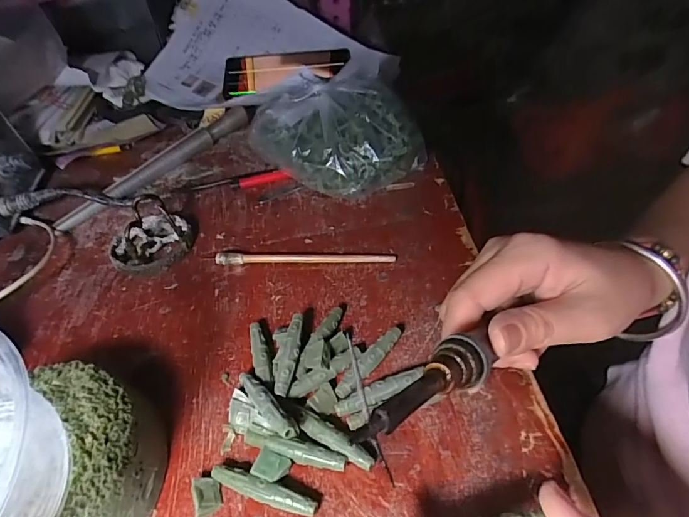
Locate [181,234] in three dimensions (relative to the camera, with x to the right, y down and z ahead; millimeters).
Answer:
(-141, -20, 348)

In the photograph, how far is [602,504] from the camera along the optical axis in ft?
0.98

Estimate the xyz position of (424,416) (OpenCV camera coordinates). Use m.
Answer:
(0.043, 0.087, 0.236)

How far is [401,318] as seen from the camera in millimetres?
286

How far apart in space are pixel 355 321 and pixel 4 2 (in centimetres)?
58.9

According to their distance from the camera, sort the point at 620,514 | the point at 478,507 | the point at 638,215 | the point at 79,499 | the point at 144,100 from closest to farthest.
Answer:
the point at 79,499 → the point at 478,507 → the point at 620,514 → the point at 144,100 → the point at 638,215

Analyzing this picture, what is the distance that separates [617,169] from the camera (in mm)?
1595

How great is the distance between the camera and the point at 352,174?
14.29 inches

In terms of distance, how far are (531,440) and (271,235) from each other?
0.23 meters

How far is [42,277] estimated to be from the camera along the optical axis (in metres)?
0.34

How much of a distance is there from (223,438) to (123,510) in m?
0.06

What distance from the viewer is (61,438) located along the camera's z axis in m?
0.18

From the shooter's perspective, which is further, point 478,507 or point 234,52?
point 234,52

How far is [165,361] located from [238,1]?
0.46m

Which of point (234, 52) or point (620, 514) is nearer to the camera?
point (620, 514)

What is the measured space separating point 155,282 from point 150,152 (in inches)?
8.28

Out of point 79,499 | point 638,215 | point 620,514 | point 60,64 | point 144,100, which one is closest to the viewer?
point 79,499

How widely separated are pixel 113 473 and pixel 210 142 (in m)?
0.36

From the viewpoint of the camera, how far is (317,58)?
0.58 meters

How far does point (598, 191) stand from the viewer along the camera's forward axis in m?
1.61

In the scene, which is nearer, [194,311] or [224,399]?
[224,399]

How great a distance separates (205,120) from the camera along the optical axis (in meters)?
0.50

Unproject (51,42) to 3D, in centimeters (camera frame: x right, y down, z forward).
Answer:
(-32.0, -23.6, 42.9)
